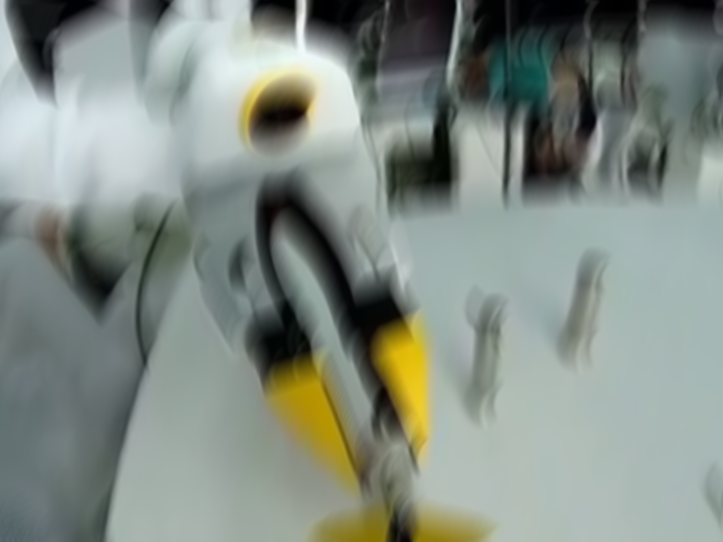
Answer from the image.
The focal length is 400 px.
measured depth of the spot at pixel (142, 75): 3.45 m
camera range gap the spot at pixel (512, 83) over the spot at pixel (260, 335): 1.51 m
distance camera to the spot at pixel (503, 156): 2.03 m
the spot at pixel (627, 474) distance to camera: 0.16 m
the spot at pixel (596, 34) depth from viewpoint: 3.98 m
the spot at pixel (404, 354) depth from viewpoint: 0.15 m
